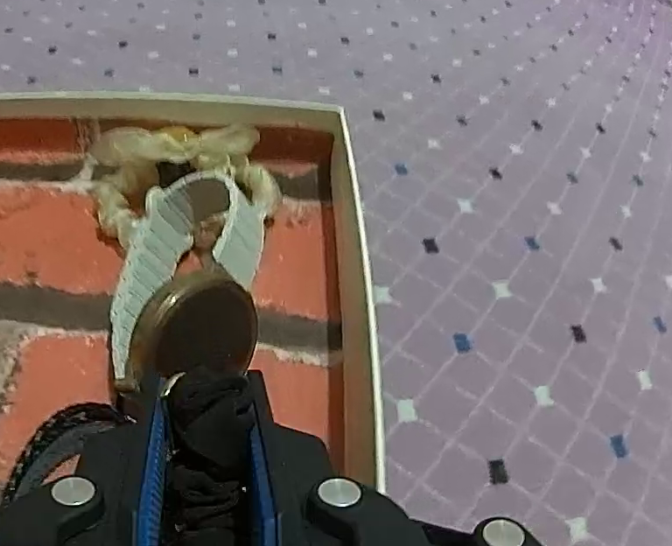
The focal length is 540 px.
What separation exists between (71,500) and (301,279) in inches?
5.82

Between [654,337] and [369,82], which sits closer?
[654,337]

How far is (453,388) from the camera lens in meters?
0.18

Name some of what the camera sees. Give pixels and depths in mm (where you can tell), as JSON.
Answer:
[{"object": "black fabric hair tie", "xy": [211, 471]}, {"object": "bronze disc", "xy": [198, 313], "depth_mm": 147}]

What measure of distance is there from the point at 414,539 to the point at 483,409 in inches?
4.63

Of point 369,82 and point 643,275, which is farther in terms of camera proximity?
point 369,82

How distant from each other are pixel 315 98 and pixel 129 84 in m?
0.11

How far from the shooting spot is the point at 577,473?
0.17 metres

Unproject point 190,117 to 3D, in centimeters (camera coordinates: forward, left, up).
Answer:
(23.2, 6.4, 7.1)

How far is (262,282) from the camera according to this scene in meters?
0.20

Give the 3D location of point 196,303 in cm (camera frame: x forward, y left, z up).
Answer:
(14.6, 3.8, -0.8)

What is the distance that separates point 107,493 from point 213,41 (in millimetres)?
343

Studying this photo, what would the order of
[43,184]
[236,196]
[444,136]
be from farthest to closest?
[444,136]
[43,184]
[236,196]

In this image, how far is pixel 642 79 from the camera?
427 mm

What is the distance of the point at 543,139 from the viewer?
0.31 m

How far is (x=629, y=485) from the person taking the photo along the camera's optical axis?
0.16m

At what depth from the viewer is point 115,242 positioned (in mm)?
206

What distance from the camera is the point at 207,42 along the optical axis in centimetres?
34.7
